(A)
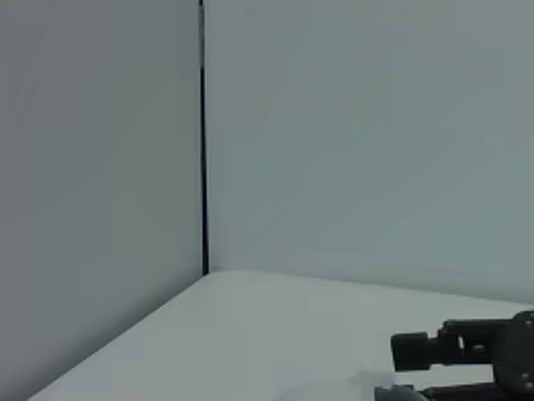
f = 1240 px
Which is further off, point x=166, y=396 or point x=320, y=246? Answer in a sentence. Point x=320, y=246 is the more distant one.
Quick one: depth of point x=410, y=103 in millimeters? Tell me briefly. 866mm from the camera.
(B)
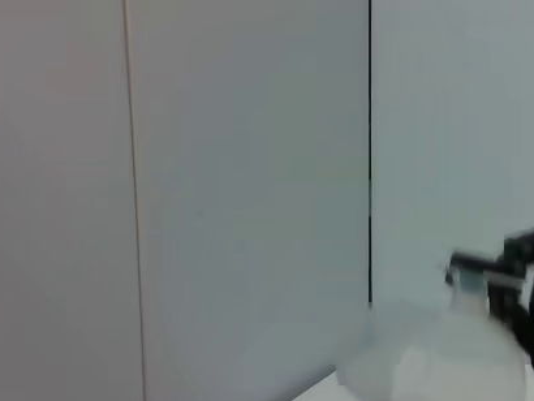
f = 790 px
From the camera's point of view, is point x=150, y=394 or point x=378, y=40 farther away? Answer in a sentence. It's point x=378, y=40.
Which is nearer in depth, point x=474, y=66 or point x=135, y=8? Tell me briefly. Point x=135, y=8, it seems.
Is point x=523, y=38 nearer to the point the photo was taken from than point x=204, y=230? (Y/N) N
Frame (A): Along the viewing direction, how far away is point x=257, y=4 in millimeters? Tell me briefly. Depth: 881mm.
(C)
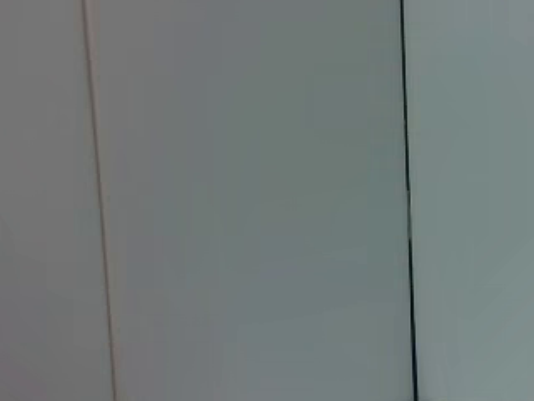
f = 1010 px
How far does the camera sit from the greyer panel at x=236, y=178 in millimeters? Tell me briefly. Roughly 686mm.
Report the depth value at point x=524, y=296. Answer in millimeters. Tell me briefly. 878mm from the camera.
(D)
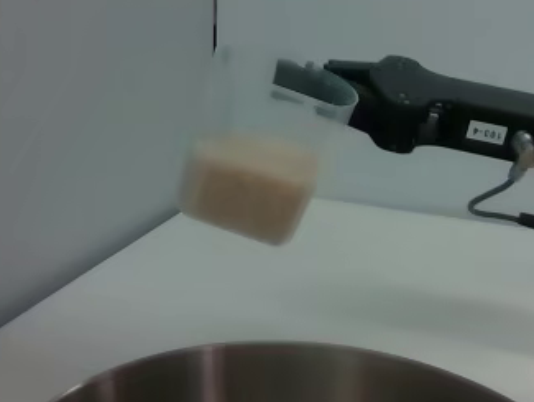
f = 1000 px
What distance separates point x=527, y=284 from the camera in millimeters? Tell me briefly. 753mm.
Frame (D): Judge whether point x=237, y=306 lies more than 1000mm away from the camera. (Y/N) N
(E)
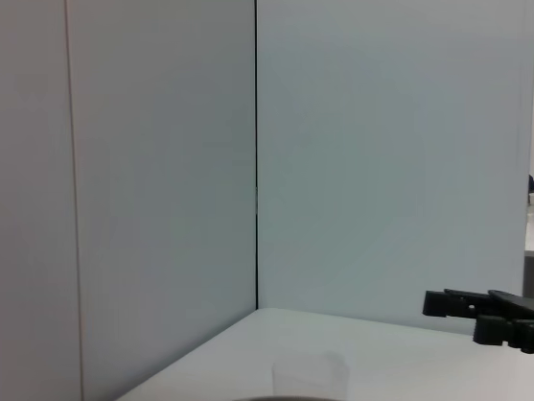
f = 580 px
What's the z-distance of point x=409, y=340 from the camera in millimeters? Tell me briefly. 817mm from the camera.
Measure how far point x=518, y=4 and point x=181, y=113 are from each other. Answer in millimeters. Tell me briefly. 444mm or so.
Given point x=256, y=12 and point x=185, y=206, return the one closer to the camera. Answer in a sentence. Point x=185, y=206 is closest.
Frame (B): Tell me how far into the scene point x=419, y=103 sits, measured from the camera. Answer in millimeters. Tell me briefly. About 871mm.
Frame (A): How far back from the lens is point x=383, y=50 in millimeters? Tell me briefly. 860mm.
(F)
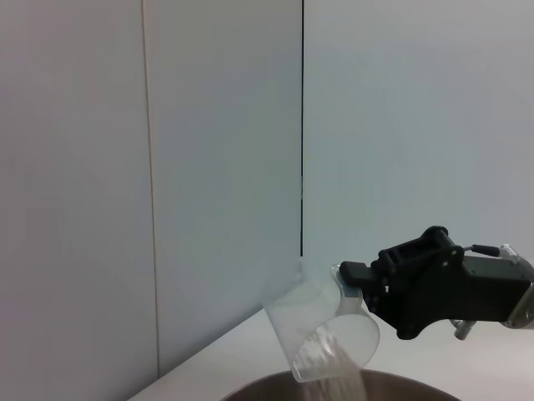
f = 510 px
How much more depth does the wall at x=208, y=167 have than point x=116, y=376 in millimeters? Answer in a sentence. That's about 106mm.
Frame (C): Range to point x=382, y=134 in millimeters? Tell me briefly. Around 865mm.
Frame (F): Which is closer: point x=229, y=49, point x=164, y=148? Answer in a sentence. Pretty sure it's point x=164, y=148.
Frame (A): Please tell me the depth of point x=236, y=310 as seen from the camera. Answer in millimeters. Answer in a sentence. That's 872mm.
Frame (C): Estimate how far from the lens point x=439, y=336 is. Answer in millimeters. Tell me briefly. Looks like 927mm.
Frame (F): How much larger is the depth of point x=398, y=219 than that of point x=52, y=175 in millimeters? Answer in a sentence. I'd say 393mm.
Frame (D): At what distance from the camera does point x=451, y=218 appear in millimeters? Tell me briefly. Looks like 890mm.
